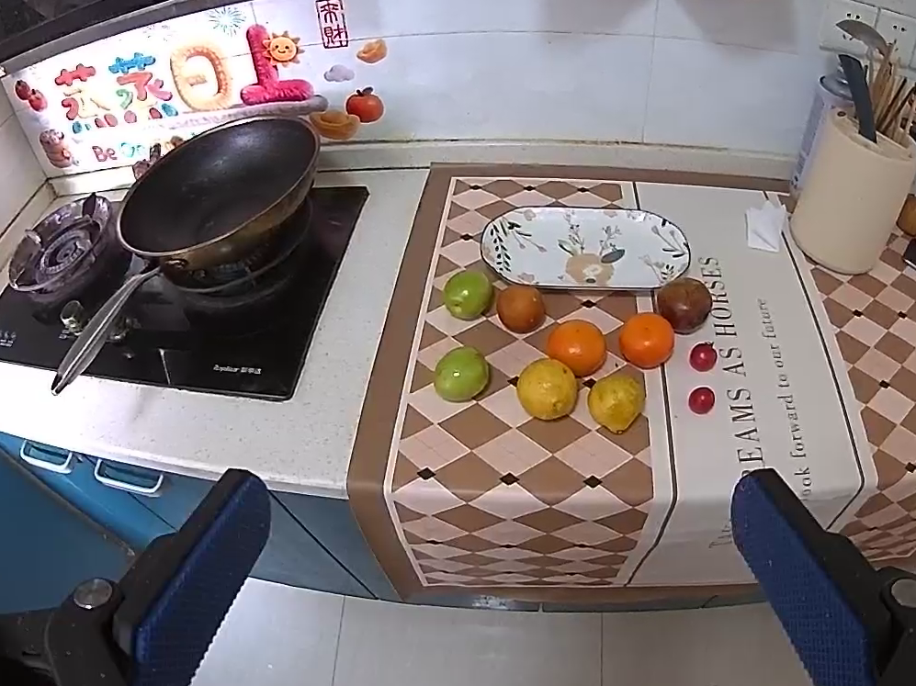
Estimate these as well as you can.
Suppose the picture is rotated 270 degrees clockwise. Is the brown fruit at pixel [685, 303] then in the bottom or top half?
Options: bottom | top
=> top
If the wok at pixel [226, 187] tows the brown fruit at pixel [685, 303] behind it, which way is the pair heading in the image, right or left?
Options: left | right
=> left
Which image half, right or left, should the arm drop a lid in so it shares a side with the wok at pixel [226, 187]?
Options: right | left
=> left
